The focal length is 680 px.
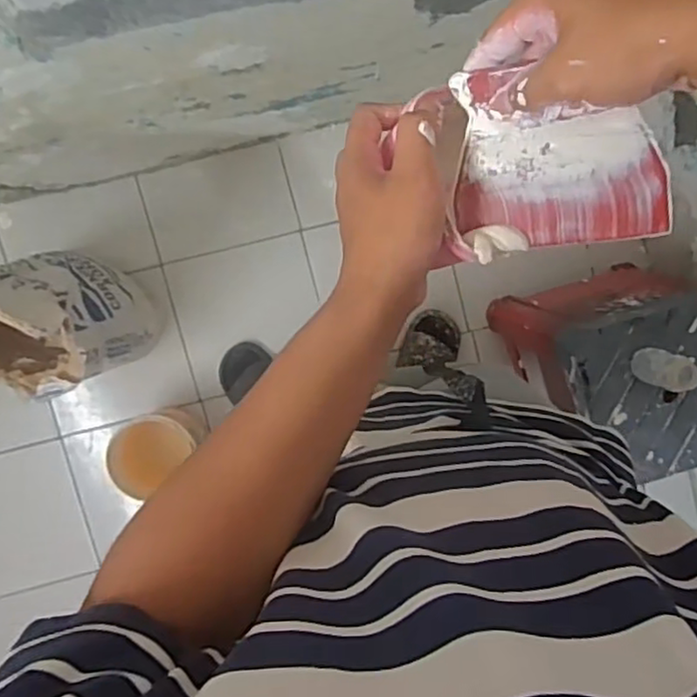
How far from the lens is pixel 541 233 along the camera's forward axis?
0.398 metres

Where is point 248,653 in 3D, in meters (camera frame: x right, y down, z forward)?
(-0.041, 0.132, 0.304)

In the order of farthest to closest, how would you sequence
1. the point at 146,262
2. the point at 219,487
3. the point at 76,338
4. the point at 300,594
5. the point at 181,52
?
1. the point at 146,262
2. the point at 76,338
3. the point at 181,52
4. the point at 219,487
5. the point at 300,594

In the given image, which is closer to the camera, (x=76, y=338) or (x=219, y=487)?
(x=219, y=487)

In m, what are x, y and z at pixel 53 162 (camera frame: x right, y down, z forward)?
(-0.513, -0.333, 1.272)

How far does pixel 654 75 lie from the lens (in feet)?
0.980

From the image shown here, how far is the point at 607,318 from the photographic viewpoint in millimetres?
1032

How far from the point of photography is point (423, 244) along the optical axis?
39.2 centimetres

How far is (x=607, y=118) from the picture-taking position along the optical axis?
0.361 metres

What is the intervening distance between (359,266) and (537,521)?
0.172m

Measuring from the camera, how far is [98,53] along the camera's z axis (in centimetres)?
83.6

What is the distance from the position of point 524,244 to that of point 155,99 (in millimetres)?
803

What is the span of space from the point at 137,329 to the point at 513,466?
114.7cm

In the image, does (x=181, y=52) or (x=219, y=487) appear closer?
(x=219, y=487)

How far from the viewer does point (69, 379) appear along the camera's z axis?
120.2cm

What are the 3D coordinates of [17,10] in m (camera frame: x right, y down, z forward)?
(-0.317, -0.331, 0.700)

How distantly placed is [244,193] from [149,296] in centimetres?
29.7

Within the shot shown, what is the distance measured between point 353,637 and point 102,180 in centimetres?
132.5

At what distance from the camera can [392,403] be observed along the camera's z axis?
62.7cm

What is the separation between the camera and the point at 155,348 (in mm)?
1491

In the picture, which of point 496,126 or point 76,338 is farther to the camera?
point 76,338

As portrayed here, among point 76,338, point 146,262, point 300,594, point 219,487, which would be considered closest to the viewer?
point 300,594

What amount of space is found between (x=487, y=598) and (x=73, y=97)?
0.895 metres
